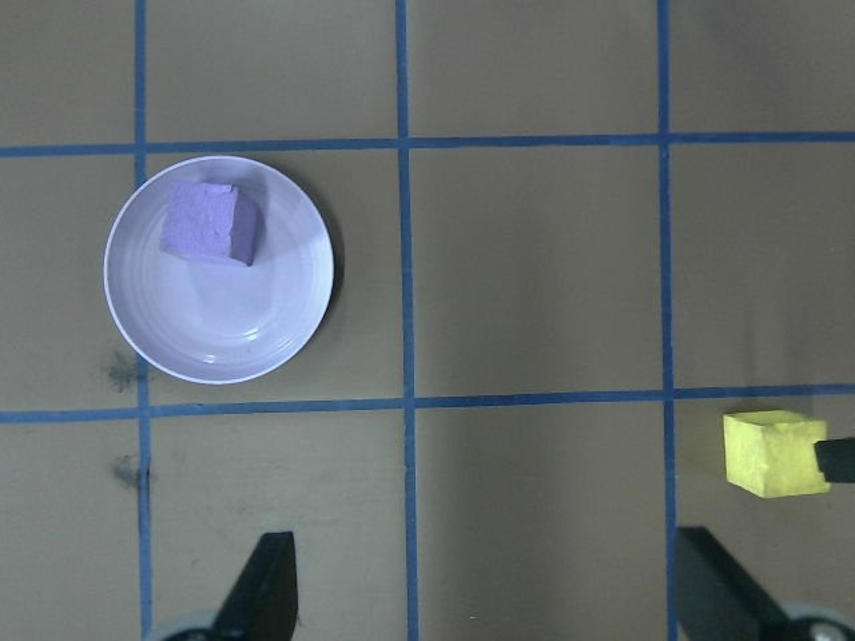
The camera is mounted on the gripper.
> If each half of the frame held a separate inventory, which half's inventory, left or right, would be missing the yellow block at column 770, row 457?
left
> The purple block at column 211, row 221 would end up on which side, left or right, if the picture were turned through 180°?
right
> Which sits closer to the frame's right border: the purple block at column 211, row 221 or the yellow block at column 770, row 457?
the yellow block
